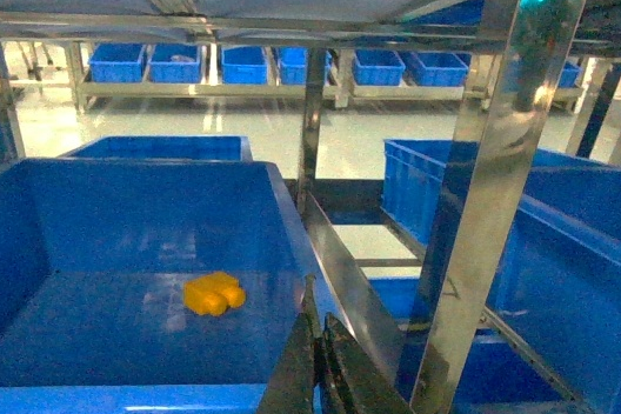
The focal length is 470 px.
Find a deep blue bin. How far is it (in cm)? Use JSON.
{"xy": [205, 147], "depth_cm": 107.5}
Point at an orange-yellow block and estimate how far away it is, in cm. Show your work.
Position in the image: (209, 294)
Edges: (185, 304), (239, 286)
Span in pixels = √((239 - 185)² + (304 - 286)²) = 57 px
Actual span ≈ 7.2 cm
Depth = focal length · actual span / span in pixels = 470 · 7.2 / 57 = 59.4 cm
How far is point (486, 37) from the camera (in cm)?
27.3
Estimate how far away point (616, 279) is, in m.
0.42
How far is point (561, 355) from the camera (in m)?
0.51
